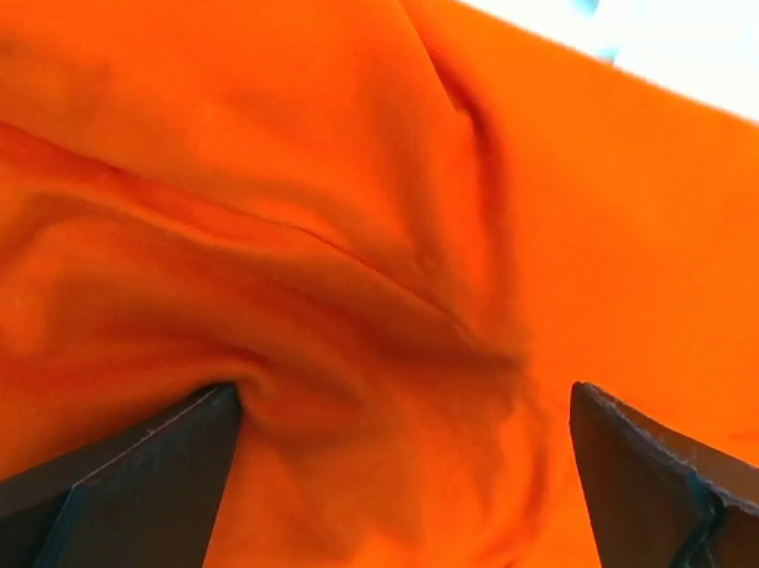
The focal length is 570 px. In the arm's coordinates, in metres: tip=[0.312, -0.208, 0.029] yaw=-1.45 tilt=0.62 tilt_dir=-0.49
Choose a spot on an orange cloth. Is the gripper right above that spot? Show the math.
Orange cloth: at (268, 167)
Going straight down, the gripper lands at: (387, 376)
Offset right in the picture: about -0.027 m
Offset up in the picture: about 0.058 m
Picture right, in the arm's axes = (cos(yaw), sin(yaw)) = (cos(-1.45), sin(-1.45)) = (0.121, -0.993)
Picture up, in the arm's axes = (-sin(yaw), cos(yaw)) = (0.993, 0.121)
Move = offset right * picture right + offset up * picture up = -0.027 * (0.121, -0.993) + 0.058 * (0.993, 0.121) = (0.054, 0.034) m
Goal = tip + move = (0.312, -0.208) + (0.054, 0.034) = (0.366, -0.174) m
Length of the move = sqrt(0.054^2 + 0.034^2) = 0.064 m
Lined up (within 0.02 m)? 0.064 >= 0.02, so no
